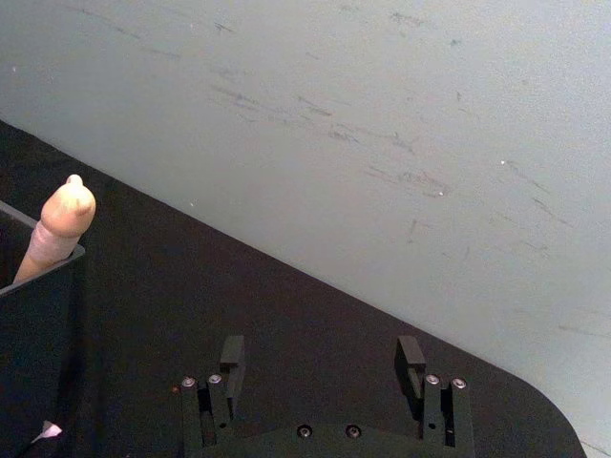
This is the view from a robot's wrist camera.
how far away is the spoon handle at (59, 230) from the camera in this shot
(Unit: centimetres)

14.5

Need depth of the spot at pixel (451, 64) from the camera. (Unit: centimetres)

34.3

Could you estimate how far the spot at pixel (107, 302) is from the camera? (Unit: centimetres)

31.4

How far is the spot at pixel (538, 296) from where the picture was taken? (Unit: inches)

15.6

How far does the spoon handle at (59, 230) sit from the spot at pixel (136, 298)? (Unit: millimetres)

200

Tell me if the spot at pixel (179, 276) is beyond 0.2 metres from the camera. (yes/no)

yes

